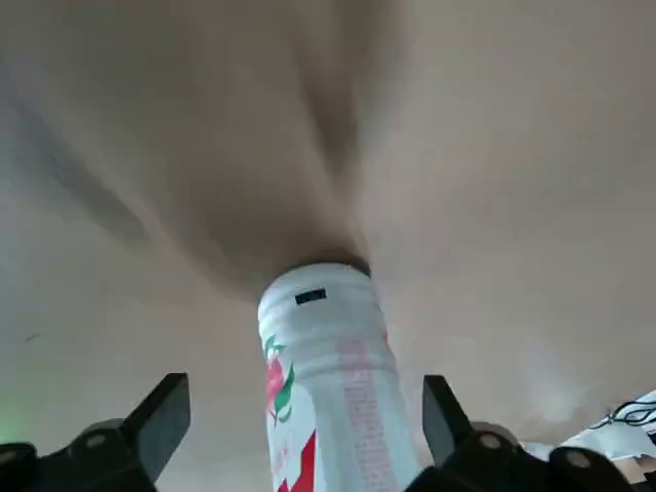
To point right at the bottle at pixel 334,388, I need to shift 1.0 centimetres right and 0.4 centimetres down.
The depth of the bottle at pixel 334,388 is 15.8 centimetres.
